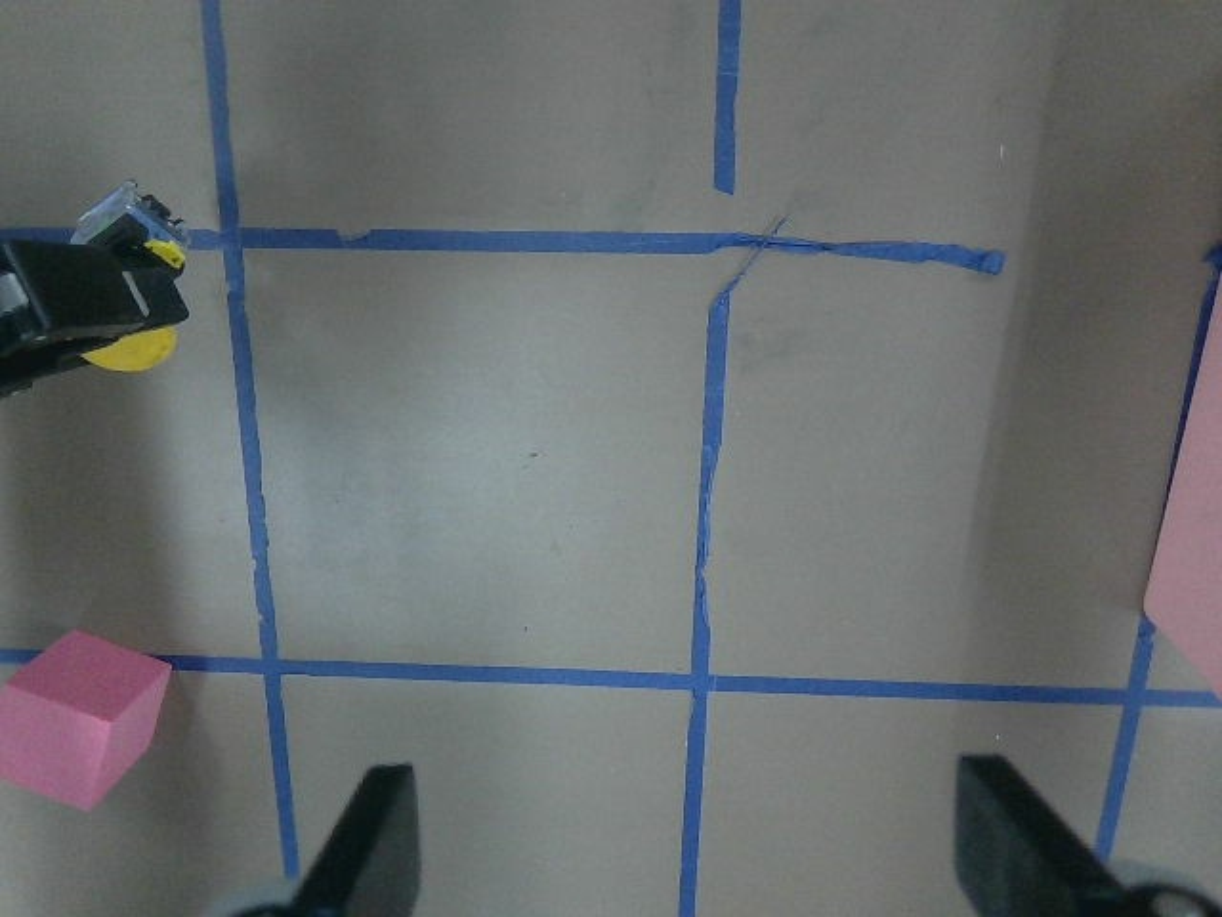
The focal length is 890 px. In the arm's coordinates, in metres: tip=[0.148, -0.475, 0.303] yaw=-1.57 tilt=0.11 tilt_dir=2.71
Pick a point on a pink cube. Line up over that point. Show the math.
Pink cube: at (79, 711)
Spot straight below the gripper: (669, 452)
Error right in the image ≈ -0.305 m
Error up in the image ≈ -0.122 m
Image right, in the arm's axes = (cos(yaw), sin(yaw)) = (cos(-1.57), sin(-1.57)) = (0.001, -1.000)
Image up, in the arm's axes = (-sin(yaw), cos(yaw)) = (1.000, 0.001)
Move = error right × image right + error up × image up = -0.305 × (0.001, -1.000) + (-0.122) × (1.000, 0.001) = (-0.122, 0.305) m
New position = tip + move = (0.148, -0.475) + (-0.122, 0.305) = (0.026, -0.170) m
Distance to move = √((-0.122)² + 0.305²) = 0.328 m
Lined up before moving (within 0.02 m)? 0.328 ≥ 0.02, so no
